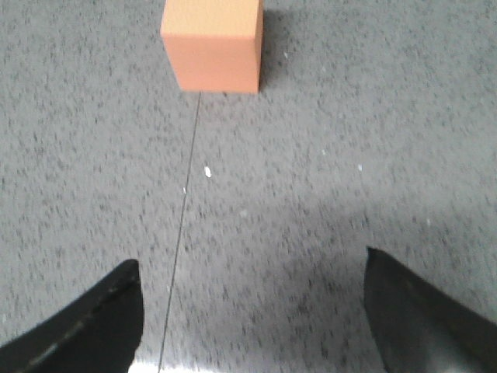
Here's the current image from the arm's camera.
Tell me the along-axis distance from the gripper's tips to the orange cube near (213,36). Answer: 15.7 cm.
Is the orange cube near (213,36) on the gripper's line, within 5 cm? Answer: No.
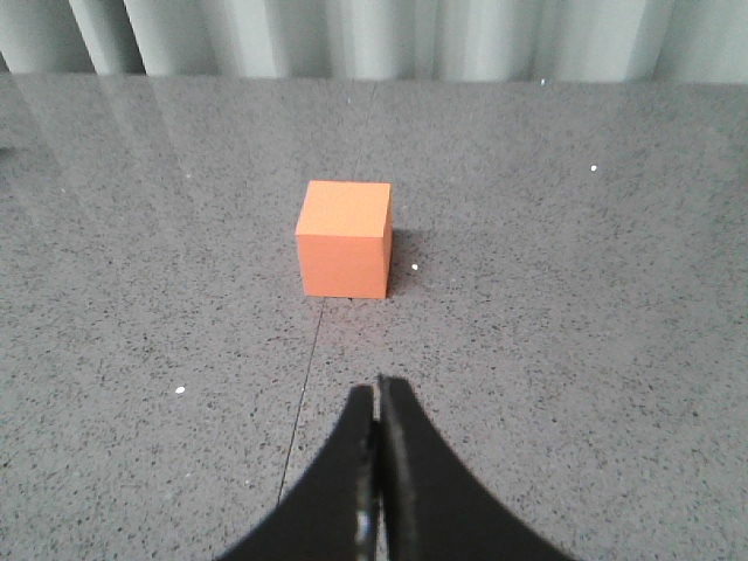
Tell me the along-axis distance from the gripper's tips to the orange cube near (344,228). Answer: 27.4 cm.
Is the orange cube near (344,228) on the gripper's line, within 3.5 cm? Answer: No.
